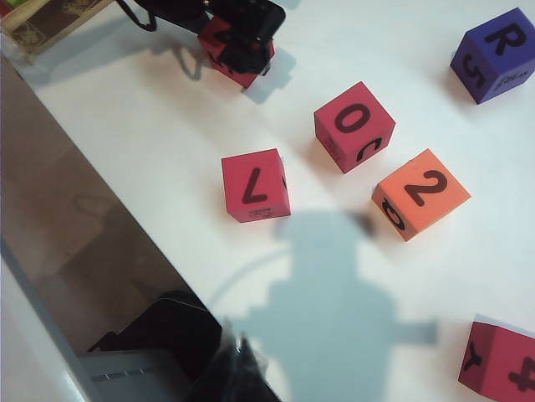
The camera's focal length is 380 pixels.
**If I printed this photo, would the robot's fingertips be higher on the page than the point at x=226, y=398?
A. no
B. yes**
B

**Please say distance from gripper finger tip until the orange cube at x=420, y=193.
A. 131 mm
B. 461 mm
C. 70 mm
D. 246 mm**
D

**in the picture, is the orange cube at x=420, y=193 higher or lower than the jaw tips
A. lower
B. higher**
B

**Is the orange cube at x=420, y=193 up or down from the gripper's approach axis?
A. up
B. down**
B

